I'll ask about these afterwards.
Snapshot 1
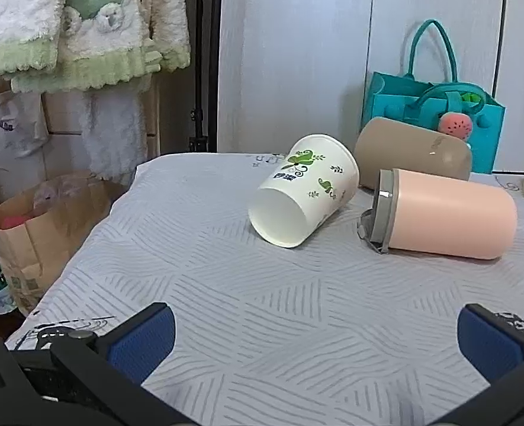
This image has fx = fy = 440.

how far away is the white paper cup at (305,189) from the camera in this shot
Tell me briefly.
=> The depth is 0.319 m.
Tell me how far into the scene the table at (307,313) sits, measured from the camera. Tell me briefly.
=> Roughly 0.262 m.
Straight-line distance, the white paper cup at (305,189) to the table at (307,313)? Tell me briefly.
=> It comes to 0.097 m.
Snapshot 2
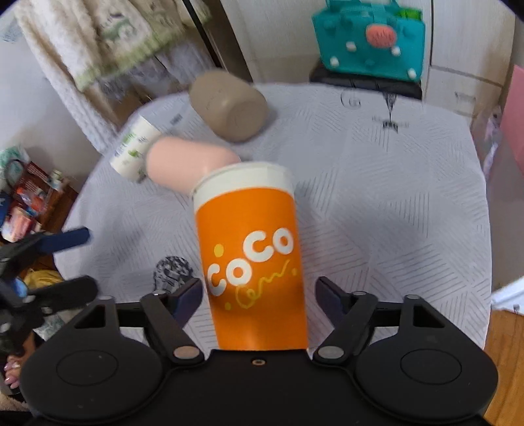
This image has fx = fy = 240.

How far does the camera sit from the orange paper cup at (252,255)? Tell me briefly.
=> Maybe 0.131 m.
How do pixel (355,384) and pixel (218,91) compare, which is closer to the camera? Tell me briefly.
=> It's pixel (355,384).
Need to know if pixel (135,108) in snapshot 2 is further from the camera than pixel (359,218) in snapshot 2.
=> Yes.
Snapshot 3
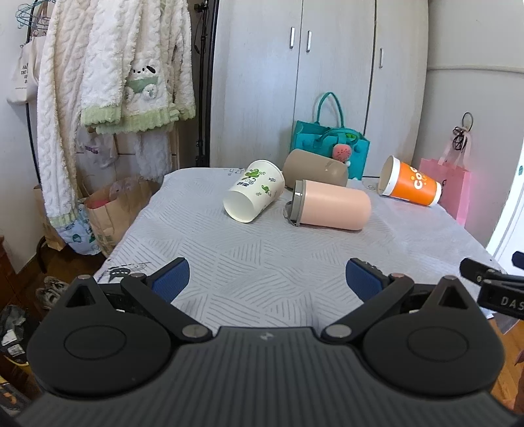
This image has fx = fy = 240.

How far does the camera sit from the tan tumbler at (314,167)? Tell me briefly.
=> It's roughly 0.403 m from the lens.
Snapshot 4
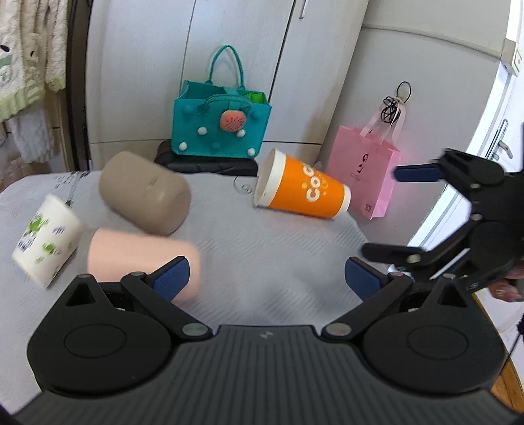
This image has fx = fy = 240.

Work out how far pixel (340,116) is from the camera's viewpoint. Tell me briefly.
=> Somewhere near 1.050 m.
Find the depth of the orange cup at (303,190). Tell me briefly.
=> Around 0.337 m.
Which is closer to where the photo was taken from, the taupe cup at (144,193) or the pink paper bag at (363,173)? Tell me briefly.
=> The taupe cup is nearer the lens.
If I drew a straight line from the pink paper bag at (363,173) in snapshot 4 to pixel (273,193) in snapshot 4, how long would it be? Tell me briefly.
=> Best guess: 0.606 m.
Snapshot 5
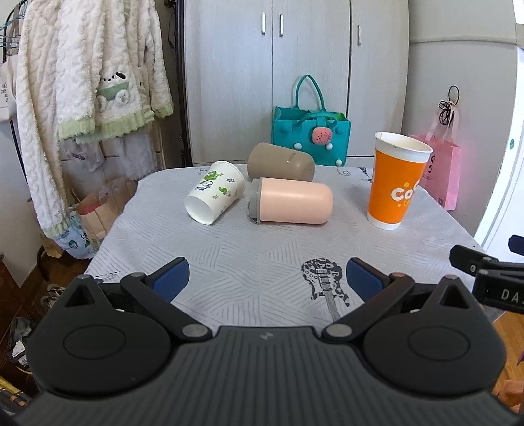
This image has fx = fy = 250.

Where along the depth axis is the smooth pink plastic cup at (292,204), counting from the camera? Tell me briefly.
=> It's 0.328 m away.
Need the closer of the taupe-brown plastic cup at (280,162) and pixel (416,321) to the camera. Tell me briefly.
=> pixel (416,321)
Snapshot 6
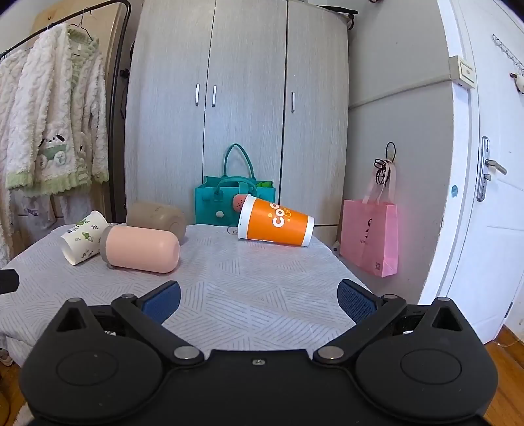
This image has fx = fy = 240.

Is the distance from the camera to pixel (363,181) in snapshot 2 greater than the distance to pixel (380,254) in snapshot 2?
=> Yes.
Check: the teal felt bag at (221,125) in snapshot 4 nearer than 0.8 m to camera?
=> Yes.
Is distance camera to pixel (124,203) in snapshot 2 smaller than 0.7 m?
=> Yes.
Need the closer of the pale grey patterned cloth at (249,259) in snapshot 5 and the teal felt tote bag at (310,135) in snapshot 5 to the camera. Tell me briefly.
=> The pale grey patterned cloth, I think.
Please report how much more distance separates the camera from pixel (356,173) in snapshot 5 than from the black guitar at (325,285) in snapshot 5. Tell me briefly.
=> It's 0.257 m farther away.
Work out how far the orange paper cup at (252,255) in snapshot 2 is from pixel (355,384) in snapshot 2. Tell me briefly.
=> About 0.092 m apart.
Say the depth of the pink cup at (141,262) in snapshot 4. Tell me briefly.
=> Around 0.182 m.
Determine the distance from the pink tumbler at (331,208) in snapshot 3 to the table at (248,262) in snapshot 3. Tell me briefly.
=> It comes to 0.135 m.
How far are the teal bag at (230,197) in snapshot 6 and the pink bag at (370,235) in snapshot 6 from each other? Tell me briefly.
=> 0.539 m or so.
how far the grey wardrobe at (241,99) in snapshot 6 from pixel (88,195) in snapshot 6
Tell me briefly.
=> About 0.801 m.
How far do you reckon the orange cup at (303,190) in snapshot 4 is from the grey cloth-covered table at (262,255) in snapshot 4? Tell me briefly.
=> They're about 0.108 m apart.
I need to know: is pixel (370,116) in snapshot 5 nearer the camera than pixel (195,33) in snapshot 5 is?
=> No.
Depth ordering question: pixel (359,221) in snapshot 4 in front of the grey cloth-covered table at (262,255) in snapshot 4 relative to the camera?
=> No.
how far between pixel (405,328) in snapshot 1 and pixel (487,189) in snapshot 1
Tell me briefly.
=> About 0.142 m apart.
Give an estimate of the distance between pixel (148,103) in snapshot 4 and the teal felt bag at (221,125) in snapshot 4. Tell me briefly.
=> They're about 0.311 m apart.
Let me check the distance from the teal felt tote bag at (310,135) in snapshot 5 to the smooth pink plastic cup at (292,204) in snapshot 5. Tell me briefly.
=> Somewhere around 0.586 m.
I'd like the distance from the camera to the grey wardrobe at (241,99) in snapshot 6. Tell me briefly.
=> Approximately 0.949 m.
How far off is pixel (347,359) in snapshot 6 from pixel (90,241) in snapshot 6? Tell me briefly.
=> It's about 0.388 m.
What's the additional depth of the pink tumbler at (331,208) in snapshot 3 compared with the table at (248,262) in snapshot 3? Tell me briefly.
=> About 0.059 m further away.
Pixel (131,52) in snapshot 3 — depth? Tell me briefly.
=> Around 0.484 m.
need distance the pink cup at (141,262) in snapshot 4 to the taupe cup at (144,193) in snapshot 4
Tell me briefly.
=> About 0.082 m, straight-line.
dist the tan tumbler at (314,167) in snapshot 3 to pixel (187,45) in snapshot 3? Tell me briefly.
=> Somewhere around 0.743 m.
